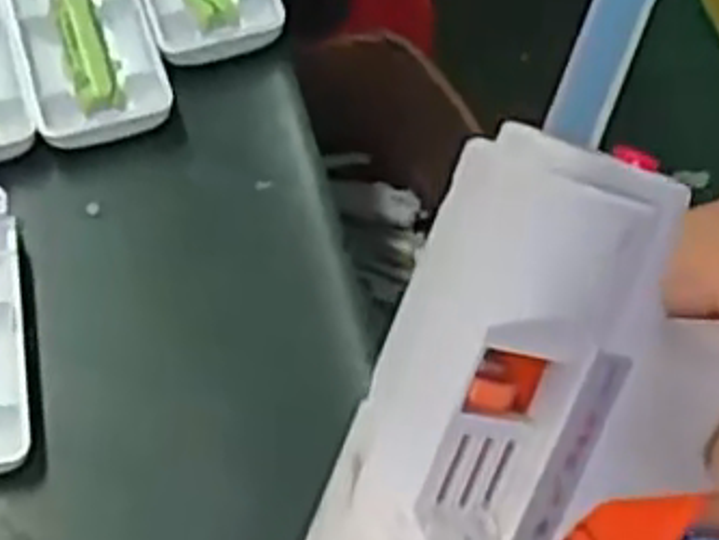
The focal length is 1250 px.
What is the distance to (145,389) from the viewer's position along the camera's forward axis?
371mm

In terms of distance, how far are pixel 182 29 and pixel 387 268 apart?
65.2cm

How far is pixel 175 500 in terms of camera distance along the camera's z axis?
0.36 meters

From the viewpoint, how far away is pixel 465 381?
0.785 ft

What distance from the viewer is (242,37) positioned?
427mm

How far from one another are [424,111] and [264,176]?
0.67 m

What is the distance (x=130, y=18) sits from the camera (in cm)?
42.9

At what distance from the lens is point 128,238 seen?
0.40 metres

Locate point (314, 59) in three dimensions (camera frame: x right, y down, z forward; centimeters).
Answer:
(-3.9, -17.5, 104.5)

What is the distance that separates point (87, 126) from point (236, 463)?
12.5cm

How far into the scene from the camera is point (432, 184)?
3.695ft

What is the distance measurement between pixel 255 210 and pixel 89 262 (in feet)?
0.18

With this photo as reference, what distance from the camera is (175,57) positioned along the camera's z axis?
16.66 inches

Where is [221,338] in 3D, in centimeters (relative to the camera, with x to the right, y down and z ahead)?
(-4.3, 2.1, 38.3)

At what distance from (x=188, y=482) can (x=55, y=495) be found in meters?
0.04

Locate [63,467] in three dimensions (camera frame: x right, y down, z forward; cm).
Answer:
(-8.7, 5.8, 36.0)

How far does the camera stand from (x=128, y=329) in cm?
38.0
